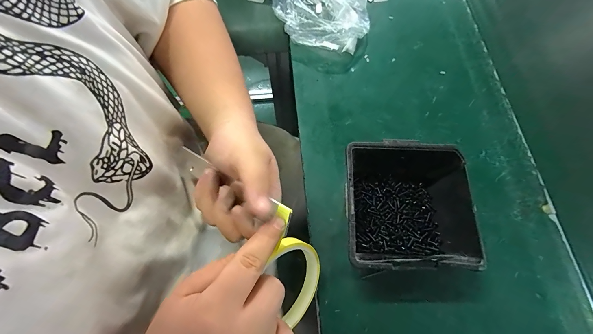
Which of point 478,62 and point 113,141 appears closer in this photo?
point 113,141

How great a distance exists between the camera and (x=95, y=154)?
0.615 feet

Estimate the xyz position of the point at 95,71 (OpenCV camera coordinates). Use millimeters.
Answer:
(-146, -69, 188)

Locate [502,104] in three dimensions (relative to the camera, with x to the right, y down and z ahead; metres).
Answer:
(0.275, -0.083, 0.346)

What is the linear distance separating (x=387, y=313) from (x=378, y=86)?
28.1 cm

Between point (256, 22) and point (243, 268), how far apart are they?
364mm

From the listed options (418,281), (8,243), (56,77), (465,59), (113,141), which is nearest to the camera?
(8,243)

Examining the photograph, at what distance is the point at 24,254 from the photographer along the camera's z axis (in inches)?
5.67

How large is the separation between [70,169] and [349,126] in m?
0.281

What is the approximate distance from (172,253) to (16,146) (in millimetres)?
137

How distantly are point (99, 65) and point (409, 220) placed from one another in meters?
0.317

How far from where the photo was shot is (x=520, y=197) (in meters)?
0.308

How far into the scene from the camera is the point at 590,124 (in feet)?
4.618

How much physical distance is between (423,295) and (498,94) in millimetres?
286

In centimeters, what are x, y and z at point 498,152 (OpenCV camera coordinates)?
(25.4, -1.8, 32.7)

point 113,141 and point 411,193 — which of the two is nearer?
point 113,141

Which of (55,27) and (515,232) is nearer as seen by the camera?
(55,27)

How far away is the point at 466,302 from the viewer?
27.1 cm

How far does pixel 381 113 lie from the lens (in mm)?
343

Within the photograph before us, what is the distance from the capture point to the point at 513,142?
328 mm

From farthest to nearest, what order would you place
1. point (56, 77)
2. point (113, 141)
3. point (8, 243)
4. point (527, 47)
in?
point (527, 47) → point (113, 141) → point (56, 77) → point (8, 243)

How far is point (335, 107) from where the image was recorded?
0.347 metres

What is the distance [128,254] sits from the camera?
0.676 feet
